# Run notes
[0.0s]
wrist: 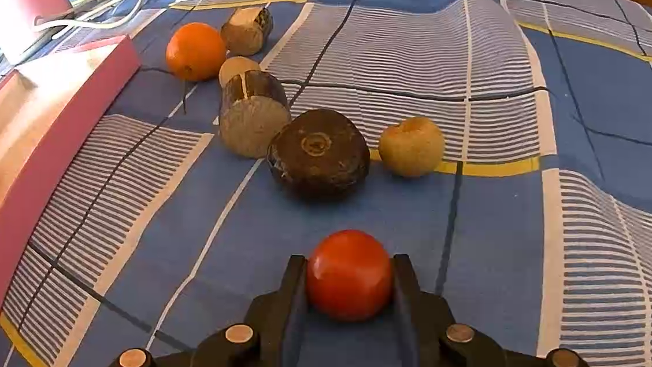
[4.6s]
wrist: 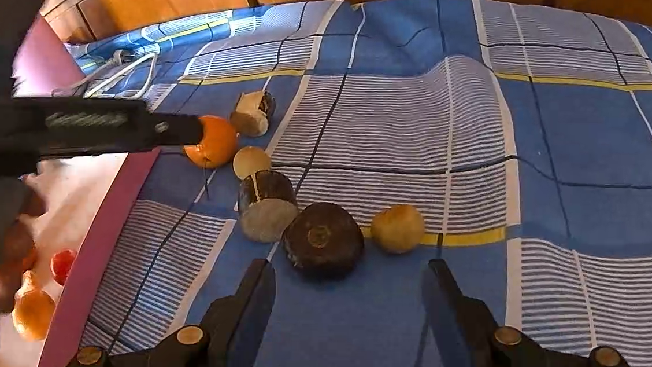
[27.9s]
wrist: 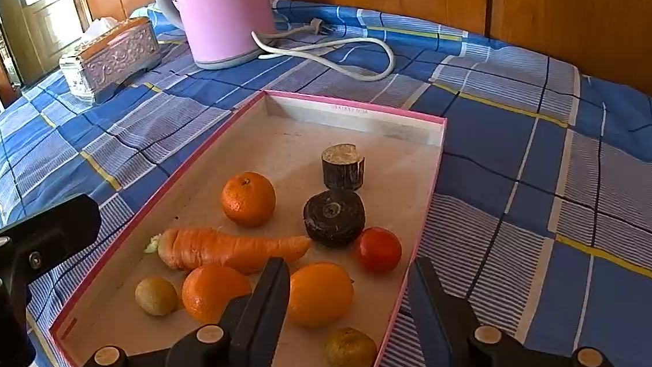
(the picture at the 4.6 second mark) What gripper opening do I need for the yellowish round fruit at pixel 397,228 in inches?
Approximately 1.1 in.
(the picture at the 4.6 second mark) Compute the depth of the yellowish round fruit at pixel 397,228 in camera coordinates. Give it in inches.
Close to 6.8 in.
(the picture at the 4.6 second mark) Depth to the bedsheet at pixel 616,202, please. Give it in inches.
6.6 in from the camera.
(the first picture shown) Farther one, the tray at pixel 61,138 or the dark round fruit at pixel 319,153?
The tray is farther.
